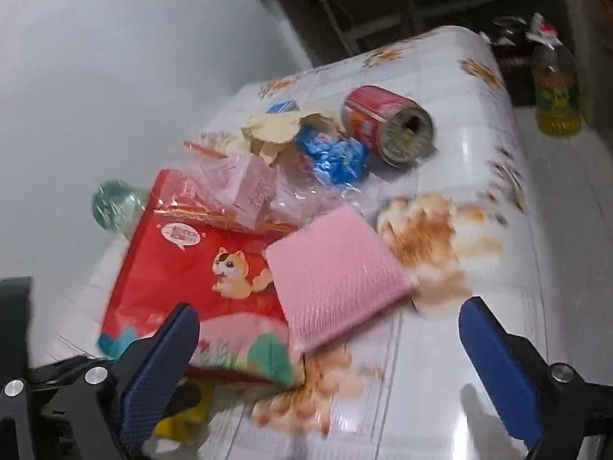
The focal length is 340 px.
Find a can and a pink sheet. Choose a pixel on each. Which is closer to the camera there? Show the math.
Can: pixel (384, 122), depth ≈ 27.6 cm
Pink sheet: pixel (335, 284), depth ≈ 21.1 cm
Comparison: 21.1 < 27.6
Closer to the camera: pink sheet
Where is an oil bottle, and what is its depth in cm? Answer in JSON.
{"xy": [554, 92], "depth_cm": 77.8}
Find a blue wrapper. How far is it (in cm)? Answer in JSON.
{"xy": [331, 158], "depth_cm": 31.6}
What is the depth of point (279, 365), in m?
0.198
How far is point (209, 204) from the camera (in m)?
0.265
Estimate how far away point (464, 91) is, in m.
0.370
